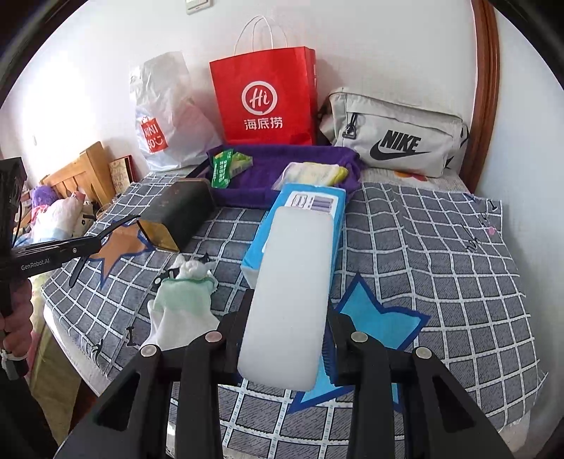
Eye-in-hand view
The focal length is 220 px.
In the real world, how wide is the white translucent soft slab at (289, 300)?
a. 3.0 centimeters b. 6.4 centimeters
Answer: a
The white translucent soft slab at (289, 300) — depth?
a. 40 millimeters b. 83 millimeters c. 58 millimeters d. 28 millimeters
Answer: b
